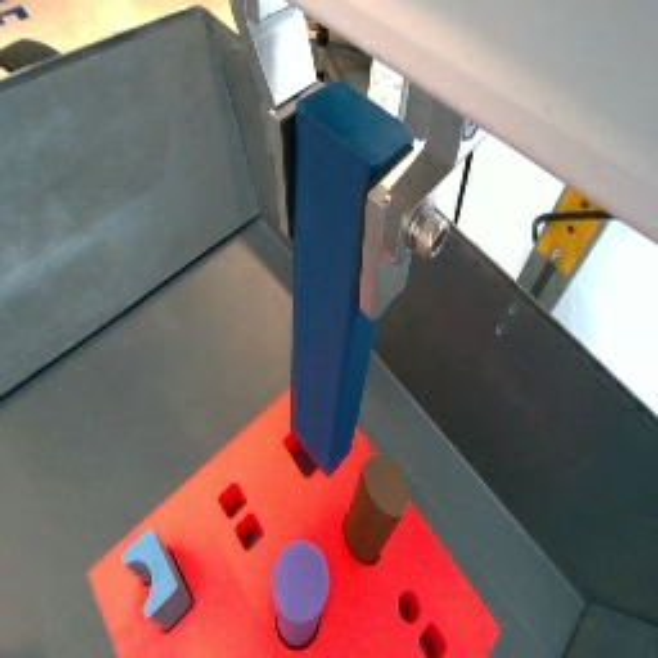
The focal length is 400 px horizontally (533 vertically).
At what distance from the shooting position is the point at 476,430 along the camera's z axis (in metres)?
0.405

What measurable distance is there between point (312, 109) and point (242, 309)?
1.226ft

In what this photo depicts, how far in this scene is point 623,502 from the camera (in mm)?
323

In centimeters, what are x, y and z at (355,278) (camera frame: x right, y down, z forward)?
(1.2, -1.4, 14.6)

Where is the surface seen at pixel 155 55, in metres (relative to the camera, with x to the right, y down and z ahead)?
(-0.203, -0.251, 0.485)

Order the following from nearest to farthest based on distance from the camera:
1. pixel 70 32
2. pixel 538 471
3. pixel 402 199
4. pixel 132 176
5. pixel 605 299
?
pixel 402 199
pixel 538 471
pixel 132 176
pixel 605 299
pixel 70 32

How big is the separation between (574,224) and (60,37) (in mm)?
2287

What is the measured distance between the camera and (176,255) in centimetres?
50.0

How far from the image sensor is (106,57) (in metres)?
0.458

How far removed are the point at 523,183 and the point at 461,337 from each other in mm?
325

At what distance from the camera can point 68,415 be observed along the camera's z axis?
1.361ft

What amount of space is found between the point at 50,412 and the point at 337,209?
41.4cm

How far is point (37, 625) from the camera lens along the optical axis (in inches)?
13.13

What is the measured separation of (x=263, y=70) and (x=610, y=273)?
577 millimetres

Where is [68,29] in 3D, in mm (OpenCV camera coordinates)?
(-1199, -1063, 1880)

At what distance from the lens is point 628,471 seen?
1.033 ft

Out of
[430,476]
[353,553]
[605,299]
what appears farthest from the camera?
[605,299]

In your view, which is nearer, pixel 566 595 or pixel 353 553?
pixel 353 553

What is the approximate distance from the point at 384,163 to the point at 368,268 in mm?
25

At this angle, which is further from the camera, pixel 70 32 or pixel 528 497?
pixel 70 32

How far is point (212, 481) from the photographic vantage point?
1.136ft

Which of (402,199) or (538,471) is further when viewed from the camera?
(538,471)

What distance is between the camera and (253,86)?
493 mm
